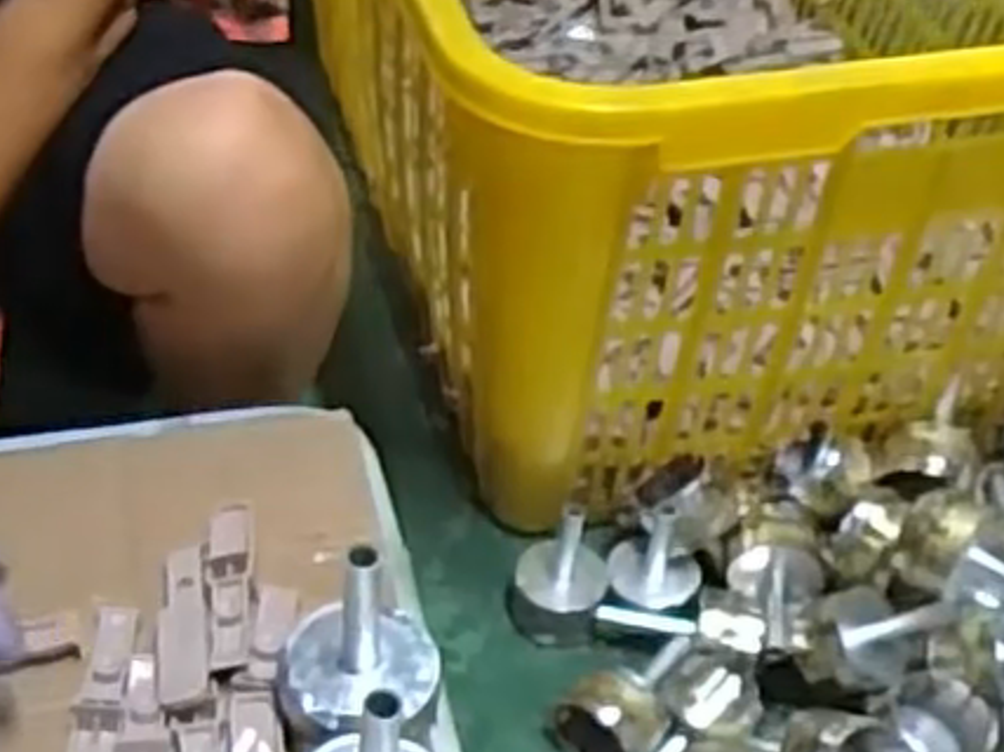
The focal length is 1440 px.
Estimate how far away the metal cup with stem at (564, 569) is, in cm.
97.9
